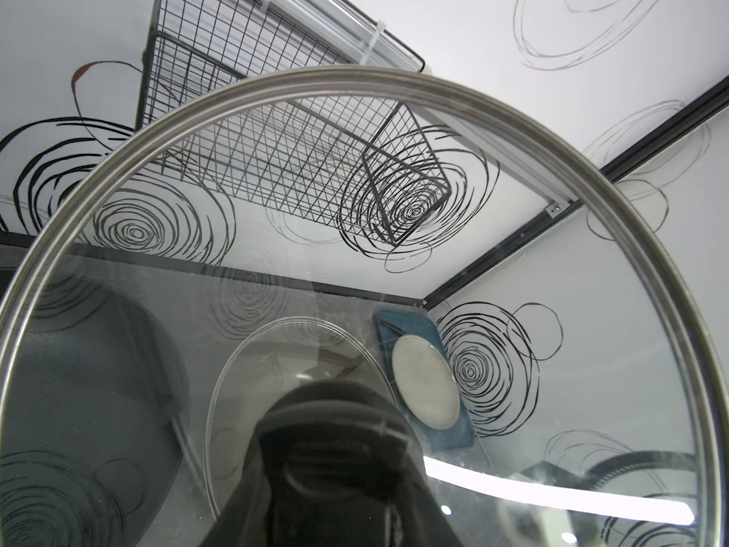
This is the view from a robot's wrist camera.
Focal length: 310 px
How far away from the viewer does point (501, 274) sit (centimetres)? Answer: Approximately 82.6 centimetres.
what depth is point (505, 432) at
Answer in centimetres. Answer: Approximately 76.4 centimetres.
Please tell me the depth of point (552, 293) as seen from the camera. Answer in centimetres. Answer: Approximately 73.4 centimetres.
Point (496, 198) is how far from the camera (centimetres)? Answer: Approximately 66.9 centimetres.
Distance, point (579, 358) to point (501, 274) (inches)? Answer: Approximately 9.3 inches.
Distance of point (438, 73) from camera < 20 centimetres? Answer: No.
